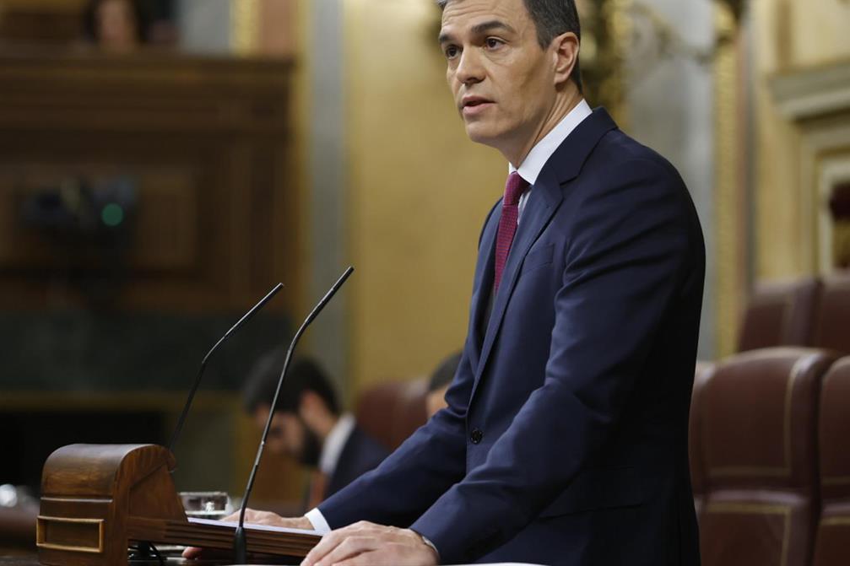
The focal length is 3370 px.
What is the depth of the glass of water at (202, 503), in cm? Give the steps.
Edge pixels: (182, 504), (231, 504)
Real span ≈ 6.9 cm
Apparent span = 231 − 182 = 49 px
Distance from the camera = focal length × real span / apparent span = 3370 × 6.9 / 49 = 474.6 cm
